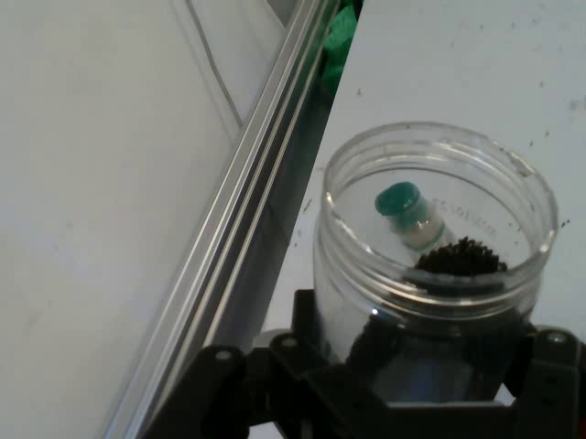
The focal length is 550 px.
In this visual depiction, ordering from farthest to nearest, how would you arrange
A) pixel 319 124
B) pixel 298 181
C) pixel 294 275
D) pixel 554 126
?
pixel 319 124 > pixel 298 181 > pixel 294 275 > pixel 554 126

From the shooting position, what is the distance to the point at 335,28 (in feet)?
3.300

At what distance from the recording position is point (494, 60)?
0.602 meters

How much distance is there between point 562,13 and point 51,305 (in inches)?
24.54

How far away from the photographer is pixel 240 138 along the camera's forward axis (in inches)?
33.56

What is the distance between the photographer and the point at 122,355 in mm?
653

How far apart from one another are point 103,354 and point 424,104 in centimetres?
46.1

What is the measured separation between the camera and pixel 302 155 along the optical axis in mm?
1044

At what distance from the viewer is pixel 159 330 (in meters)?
0.651

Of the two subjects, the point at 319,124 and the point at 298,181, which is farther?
the point at 319,124

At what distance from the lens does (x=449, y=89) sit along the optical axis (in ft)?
2.024

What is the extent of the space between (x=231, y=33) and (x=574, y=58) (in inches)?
22.01

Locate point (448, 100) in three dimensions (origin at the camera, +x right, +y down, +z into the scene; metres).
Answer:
(0.169, -0.131, 0.607)

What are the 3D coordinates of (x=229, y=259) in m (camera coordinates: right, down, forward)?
(-0.081, 0.051, 0.706)

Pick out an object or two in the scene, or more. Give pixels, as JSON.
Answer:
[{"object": "green-capped bottle", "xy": [407, 211]}, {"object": "jar", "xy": [430, 303]}]

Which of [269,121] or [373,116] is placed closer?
[373,116]

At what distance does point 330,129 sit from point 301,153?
0.339 m

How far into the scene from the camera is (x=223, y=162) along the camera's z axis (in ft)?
2.789
